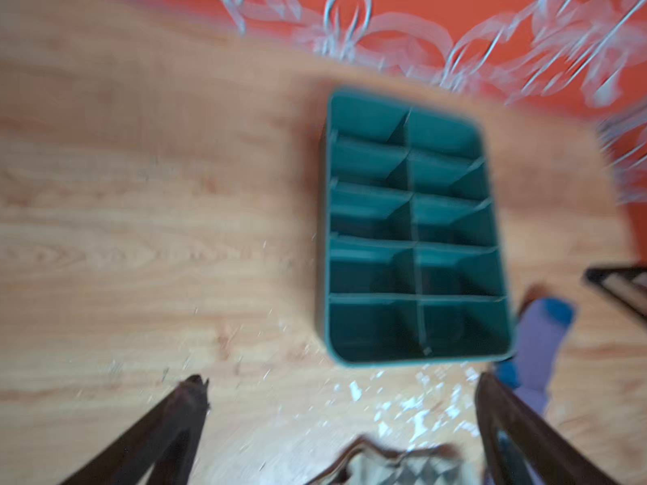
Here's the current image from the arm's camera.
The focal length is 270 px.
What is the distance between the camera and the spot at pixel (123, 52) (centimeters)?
36.7 cm
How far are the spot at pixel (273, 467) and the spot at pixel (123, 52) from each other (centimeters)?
51.2 cm
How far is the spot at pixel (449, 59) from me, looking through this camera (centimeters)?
48.2 cm
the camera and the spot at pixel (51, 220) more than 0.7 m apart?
No
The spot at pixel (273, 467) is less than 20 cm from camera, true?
No
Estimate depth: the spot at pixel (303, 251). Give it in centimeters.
36.6 cm
